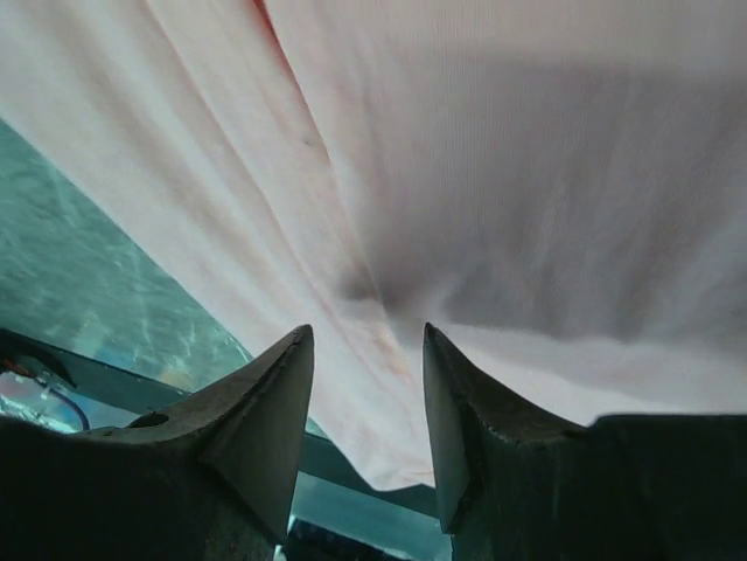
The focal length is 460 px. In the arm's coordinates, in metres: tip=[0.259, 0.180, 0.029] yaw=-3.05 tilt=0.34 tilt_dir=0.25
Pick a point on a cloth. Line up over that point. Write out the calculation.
Cloth: at (509, 174)
Spot straight below the gripper: (383, 296)
Error right in the image ≈ 0.031 m
Error up in the image ≈ 0.060 m
Image right, in the arm's axes = (cos(yaw), sin(yaw)) = (cos(-3.05), sin(-3.05)) = (-0.996, -0.091)
Image up, in the arm's axes = (-sin(yaw), cos(yaw)) = (0.091, -0.996)
Move = error right · image right + error up · image up = 0.031 · (-0.996, -0.091) + 0.060 · (0.091, -0.996) = (-0.025, -0.063) m
New position = tip + move = (0.259, 0.180) + (-0.025, -0.063) = (0.234, 0.117) m
Distance to move = √((-0.025)² + (-0.063)²) = 0.068 m
Lined up before moving (within 0.02 m)? 0.068 ≥ 0.02, so no
